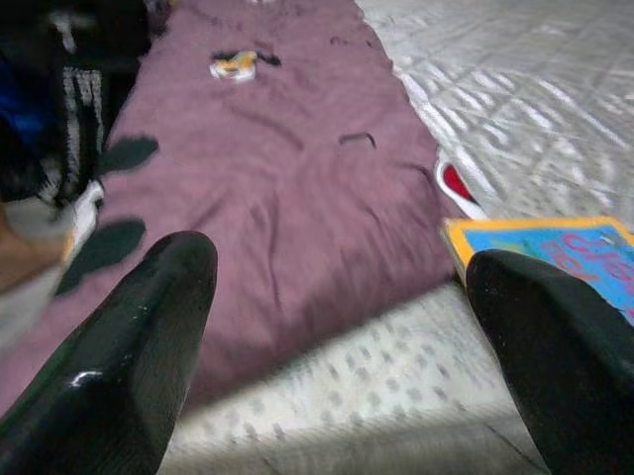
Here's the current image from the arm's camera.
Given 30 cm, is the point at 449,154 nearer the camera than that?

Nope

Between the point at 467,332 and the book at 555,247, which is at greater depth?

book at 555,247

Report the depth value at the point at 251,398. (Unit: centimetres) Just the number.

27.9

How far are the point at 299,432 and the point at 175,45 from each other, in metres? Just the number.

0.762

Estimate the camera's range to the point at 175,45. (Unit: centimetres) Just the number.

77.5

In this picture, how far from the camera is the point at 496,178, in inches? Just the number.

18.7

